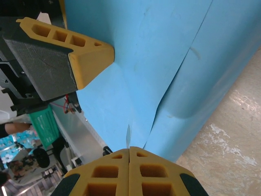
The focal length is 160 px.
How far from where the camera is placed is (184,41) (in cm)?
8.1

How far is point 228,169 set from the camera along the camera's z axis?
17.1 centimetres

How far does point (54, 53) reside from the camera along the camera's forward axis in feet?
0.32

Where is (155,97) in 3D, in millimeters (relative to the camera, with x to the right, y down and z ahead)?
(18, 0, 111)

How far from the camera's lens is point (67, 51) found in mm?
101

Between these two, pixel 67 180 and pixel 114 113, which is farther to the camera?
pixel 114 113

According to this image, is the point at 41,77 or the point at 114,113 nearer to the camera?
the point at 41,77

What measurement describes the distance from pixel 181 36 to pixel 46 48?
0.254 feet

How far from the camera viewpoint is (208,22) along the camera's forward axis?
0.228ft

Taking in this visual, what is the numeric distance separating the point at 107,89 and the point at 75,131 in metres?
0.55

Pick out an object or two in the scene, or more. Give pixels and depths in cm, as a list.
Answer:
- paper (163, 49): 9.2 cm

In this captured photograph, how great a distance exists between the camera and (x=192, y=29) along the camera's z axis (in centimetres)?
7.5

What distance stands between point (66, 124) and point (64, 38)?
682mm

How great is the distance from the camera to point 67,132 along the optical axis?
2.661ft

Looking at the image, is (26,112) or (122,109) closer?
(122,109)

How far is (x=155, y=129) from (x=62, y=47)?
88 mm

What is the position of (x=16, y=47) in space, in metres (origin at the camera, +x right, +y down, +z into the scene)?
(-0.066, -0.029, 0.093)

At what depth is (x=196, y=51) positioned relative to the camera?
79mm
